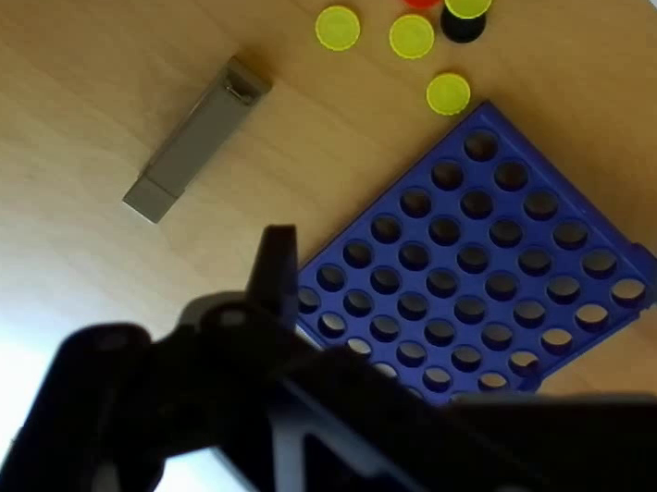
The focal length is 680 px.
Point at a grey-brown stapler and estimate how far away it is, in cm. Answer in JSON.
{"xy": [199, 136], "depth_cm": 50.6}
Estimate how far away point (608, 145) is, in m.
0.500
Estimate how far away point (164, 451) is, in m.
0.114
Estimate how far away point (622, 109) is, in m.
0.487
